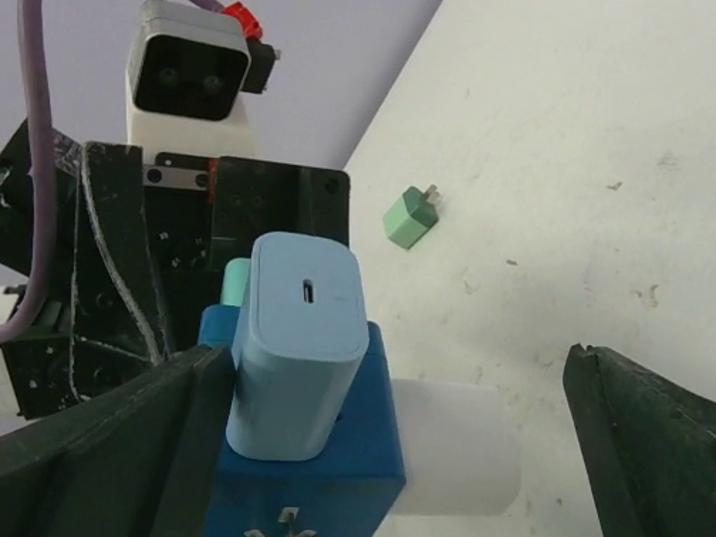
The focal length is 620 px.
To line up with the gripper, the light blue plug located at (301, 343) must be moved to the right in this image.
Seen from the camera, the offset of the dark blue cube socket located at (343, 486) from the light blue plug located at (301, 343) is 0.6 cm to the right, 4.0 cm down and 2.5 cm forward.
